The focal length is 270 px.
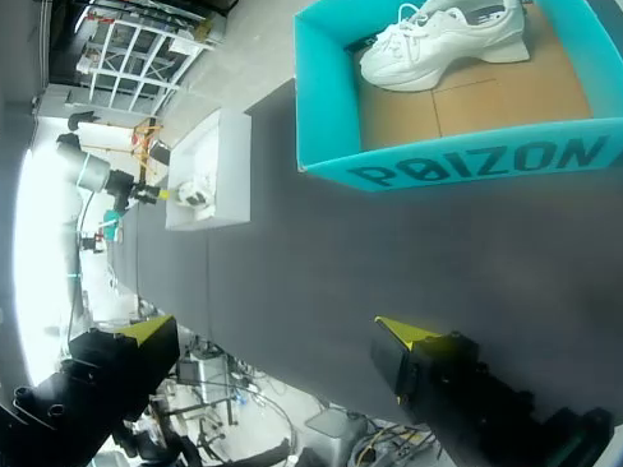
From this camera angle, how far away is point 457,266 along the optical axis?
1.087ft

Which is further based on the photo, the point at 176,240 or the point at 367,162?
the point at 176,240

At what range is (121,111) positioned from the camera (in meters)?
3.54

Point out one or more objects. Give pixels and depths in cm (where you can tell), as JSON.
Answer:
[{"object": "teal shoebox", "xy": [479, 157], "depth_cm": 22.8}, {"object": "white shoebox", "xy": [217, 163]}]

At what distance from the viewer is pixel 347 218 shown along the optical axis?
1.512 ft

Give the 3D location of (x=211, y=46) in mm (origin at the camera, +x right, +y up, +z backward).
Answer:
(-1181, 2336, -2594)

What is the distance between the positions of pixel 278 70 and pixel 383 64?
183.8cm

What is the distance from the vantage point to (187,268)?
93.3 centimetres

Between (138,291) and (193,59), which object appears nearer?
(138,291)

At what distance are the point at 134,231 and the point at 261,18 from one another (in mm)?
2355

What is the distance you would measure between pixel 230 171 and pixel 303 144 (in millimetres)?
349

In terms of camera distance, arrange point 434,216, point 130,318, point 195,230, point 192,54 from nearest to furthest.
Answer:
1. point 434,216
2. point 195,230
3. point 192,54
4. point 130,318

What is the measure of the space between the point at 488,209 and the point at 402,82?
0.728 ft

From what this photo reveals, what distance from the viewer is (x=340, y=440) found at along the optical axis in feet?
3.10

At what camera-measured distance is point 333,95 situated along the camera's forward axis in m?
0.38

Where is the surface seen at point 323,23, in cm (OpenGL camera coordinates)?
(3.3, 35.2, -35.5)

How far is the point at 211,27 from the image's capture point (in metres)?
2.43

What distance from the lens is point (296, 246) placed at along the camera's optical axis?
542 mm
